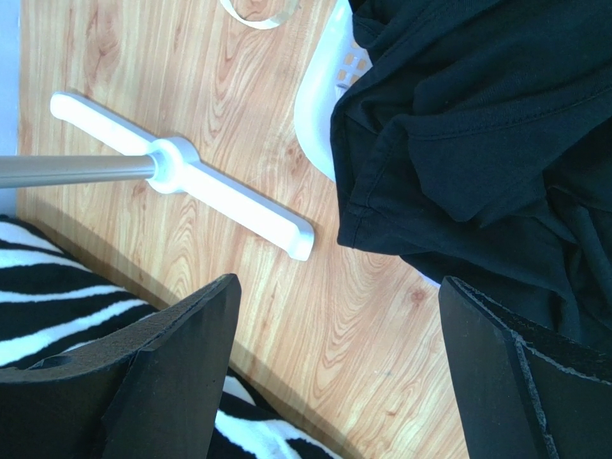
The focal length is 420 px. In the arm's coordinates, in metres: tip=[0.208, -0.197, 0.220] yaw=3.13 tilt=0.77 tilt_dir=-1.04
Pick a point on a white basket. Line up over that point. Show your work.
White basket: at (340, 61)
Spot straight below the gripper: (460, 203)
Gap right in the picture ≈ -0.056 m
Gap up in the picture ≈ 0.095 m
Picture right, in the arm's axes = (cos(yaw), sin(yaw)) = (cos(3.13), sin(3.13)) = (-1.000, 0.012)
Picture up, in the arm's axes = (-sin(yaw), cos(yaw)) = (-0.012, -1.000)
Move = gap right · picture right + gap up · picture up = -0.056 · (-1.000, 0.012) + 0.095 · (-0.012, -1.000) = (0.055, -0.096) m
Goal = tip + move = (0.208, -0.197) + (0.055, -0.096) = (0.263, -0.293) m
Length of the move = √(0.055² + (-0.096)²) = 0.111 m
Lined up before moving (within 0.02 m)? 0.111 ≥ 0.02, so no
